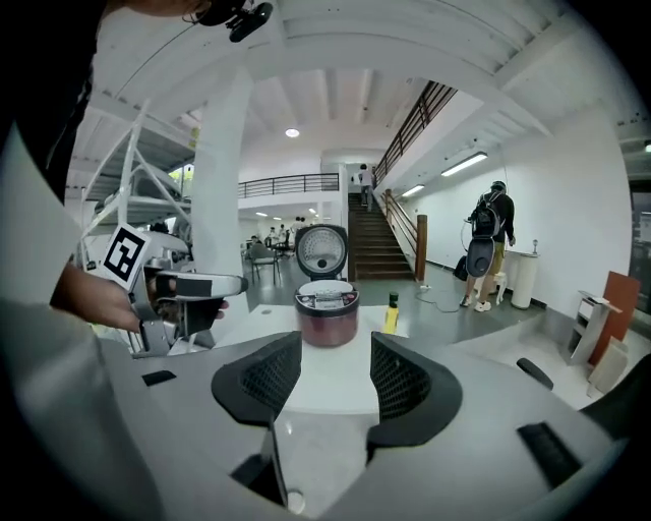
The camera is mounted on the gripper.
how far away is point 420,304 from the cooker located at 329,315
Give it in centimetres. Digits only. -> 193.1
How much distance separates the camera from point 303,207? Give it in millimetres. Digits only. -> 5995
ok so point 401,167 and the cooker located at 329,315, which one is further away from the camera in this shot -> point 401,167
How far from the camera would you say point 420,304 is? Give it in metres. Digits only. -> 1.894
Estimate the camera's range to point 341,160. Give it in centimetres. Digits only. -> 563.0
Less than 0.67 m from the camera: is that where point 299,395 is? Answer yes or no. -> Yes.
